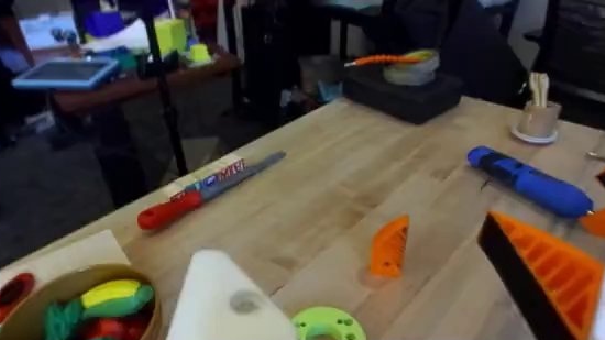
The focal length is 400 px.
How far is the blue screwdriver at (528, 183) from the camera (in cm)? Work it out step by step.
Real size ≈ 4.4 cm
Opposite edges: (523, 195), (536, 169)
Size in pixels = √((536 - 523)² + (195 - 169)²) = 29 px
Depth = focal length · real size / size in pixels = 400 · 4.4 / 29 = 60.7 cm
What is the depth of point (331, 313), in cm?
44.9
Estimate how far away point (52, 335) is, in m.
0.377
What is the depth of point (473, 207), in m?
0.627
